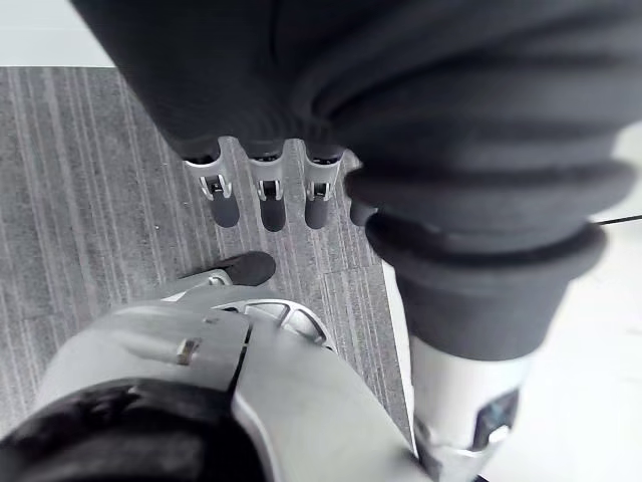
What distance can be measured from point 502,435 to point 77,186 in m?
0.626

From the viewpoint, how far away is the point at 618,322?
33.6 cm

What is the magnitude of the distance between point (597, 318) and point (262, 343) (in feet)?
1.400

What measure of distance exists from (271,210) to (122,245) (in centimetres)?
41.4

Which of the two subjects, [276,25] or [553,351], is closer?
[276,25]

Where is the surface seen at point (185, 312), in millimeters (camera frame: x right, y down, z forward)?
(-49, 22, 104)

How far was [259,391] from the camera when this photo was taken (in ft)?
0.234

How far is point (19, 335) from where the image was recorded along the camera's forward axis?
478mm

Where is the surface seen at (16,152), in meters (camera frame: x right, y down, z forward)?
(-0.482, -0.149, 0.462)

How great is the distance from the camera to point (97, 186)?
1.629ft

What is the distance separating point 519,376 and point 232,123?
0.091 metres

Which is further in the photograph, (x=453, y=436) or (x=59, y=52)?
(x=59, y=52)

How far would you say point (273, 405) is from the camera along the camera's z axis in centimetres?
7.0

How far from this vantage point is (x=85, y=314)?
19.73 inches

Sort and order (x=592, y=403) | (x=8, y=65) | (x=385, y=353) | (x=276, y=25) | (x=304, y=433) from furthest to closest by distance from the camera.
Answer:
(x=385, y=353)
(x=8, y=65)
(x=592, y=403)
(x=304, y=433)
(x=276, y=25)

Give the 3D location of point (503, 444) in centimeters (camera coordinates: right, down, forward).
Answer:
(30.5, 34.3, 53.4)

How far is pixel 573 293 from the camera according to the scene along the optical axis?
377 mm

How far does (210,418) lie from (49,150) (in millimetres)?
627

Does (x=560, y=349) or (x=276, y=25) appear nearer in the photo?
(x=276, y=25)

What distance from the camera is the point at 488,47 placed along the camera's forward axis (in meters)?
0.038

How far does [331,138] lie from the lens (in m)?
0.064

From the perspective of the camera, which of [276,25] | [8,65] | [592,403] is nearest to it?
[276,25]

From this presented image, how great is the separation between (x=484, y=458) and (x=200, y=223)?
0.553 m
